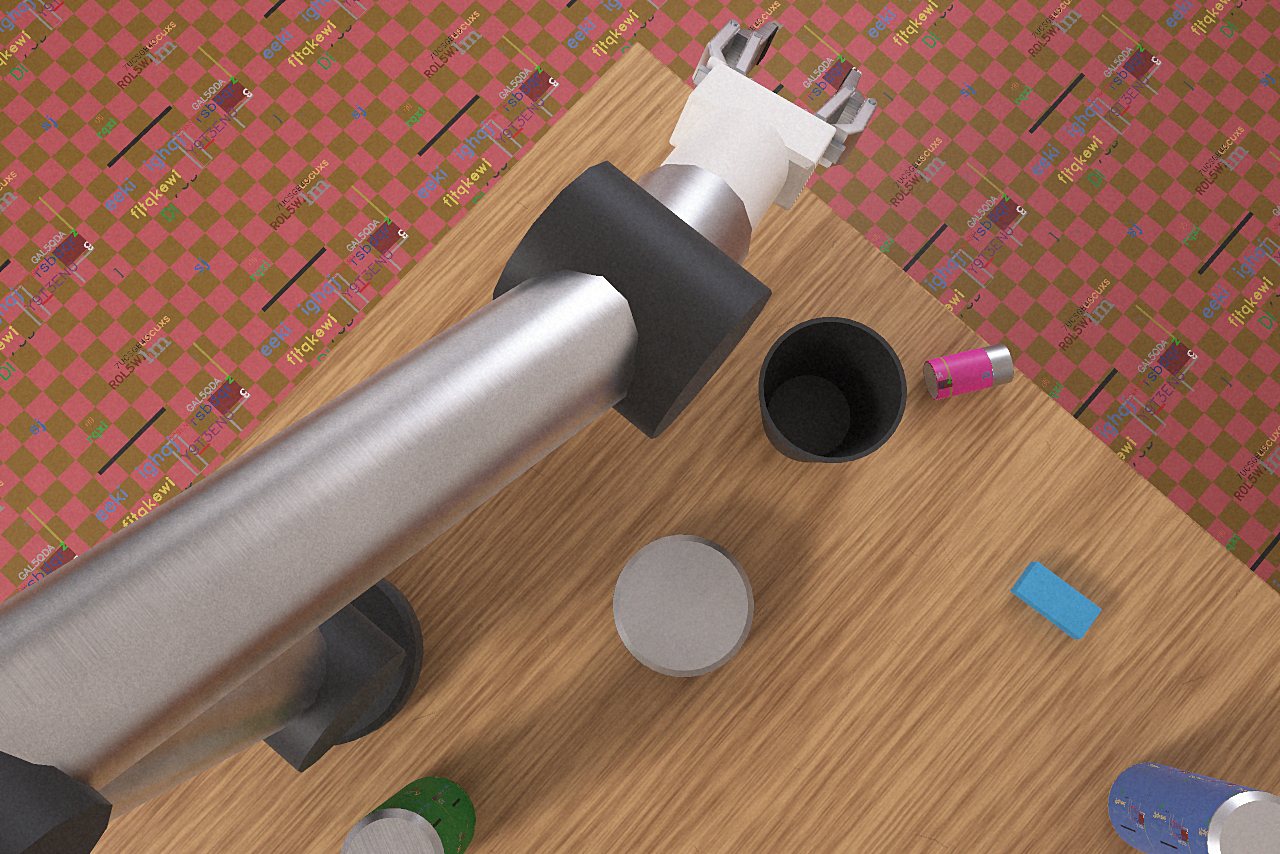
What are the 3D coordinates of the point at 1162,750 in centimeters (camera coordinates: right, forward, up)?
(32.3, 73.5, -20.0)

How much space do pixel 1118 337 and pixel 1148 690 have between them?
0.76 meters

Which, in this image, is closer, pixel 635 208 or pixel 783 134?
pixel 635 208

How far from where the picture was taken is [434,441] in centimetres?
41.2

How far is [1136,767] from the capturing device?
0.72 metres

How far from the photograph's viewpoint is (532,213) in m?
0.79

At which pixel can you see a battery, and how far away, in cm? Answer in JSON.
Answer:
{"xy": [968, 371], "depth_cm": 74.6}

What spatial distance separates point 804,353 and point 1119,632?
0.27 meters

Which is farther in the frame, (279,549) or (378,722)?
(378,722)

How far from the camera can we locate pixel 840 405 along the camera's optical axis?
0.76m

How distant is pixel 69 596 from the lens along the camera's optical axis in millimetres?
347

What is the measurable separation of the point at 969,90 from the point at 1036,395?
2.623ft

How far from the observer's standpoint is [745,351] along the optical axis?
2.537 feet

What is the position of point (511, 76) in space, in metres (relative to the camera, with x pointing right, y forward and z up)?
(-0.156, 1.448, 0.427)

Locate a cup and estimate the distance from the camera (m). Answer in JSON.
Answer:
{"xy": [831, 391], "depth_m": 0.765}

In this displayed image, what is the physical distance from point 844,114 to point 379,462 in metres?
0.40

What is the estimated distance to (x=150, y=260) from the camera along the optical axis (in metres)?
1.41

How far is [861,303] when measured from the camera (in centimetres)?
77.9

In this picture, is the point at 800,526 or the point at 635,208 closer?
the point at 635,208
